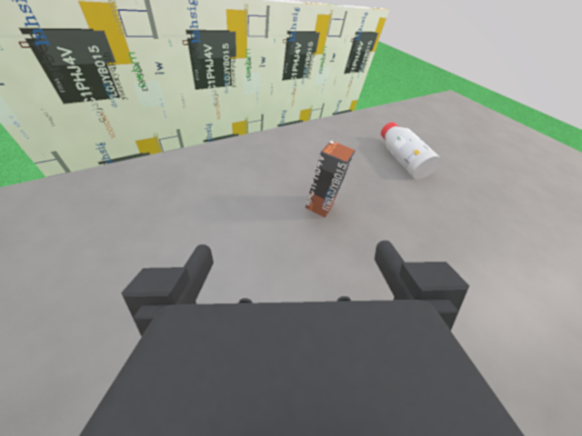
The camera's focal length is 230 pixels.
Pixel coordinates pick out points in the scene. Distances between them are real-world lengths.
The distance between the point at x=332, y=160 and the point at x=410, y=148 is 8 in.
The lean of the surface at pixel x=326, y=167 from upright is 0 deg.
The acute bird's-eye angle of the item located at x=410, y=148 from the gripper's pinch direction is 74 deg.
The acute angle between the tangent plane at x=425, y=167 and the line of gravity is 0 deg.
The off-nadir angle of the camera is 41 deg.
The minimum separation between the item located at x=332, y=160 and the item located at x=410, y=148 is 6 in.
